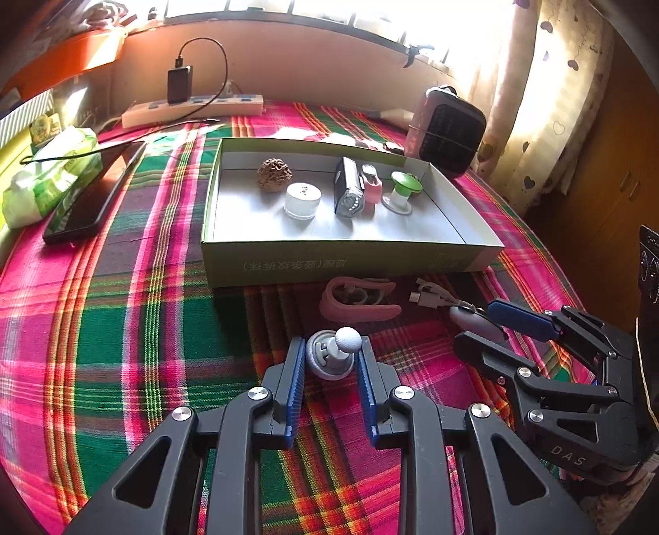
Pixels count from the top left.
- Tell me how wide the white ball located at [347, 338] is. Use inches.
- 0.4 inches or so.
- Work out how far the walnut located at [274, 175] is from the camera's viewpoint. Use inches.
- I'd say 7.5 inches.
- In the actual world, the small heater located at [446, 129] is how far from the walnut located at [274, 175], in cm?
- Just about 26.5 centimeters.
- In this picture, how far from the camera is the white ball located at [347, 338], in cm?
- I'd estimate 10.6 centimeters.
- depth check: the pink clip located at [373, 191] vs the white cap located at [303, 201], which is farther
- My answer is the pink clip.
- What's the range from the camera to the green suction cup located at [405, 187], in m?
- Its depth is about 0.217 meters.
